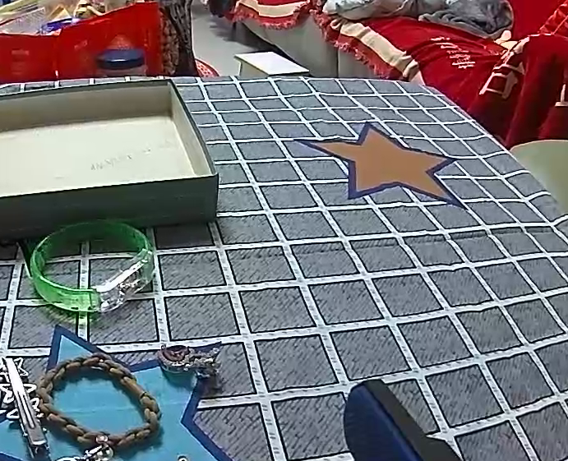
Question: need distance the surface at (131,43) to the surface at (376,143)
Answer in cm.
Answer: 63.7

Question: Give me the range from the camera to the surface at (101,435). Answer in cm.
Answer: 19.5

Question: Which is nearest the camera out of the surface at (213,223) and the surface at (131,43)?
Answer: surface at (213,223)

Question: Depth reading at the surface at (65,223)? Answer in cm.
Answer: 30.8

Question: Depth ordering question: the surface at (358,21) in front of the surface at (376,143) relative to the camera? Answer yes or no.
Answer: No.

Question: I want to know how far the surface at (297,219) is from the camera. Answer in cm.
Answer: 36.4

